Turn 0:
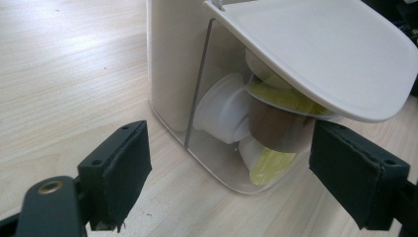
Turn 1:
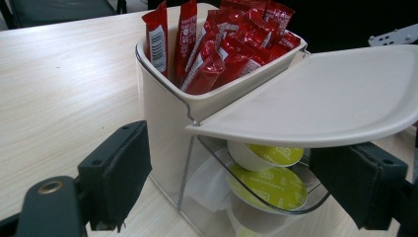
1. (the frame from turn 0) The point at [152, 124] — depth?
~19.9 centimeters.
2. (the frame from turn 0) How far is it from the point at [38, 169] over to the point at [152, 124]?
~8.9 centimeters.
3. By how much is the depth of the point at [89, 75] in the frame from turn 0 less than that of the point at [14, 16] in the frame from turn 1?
57.5 centimeters.
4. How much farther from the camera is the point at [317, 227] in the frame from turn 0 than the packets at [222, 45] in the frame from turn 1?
2.5 centimeters.
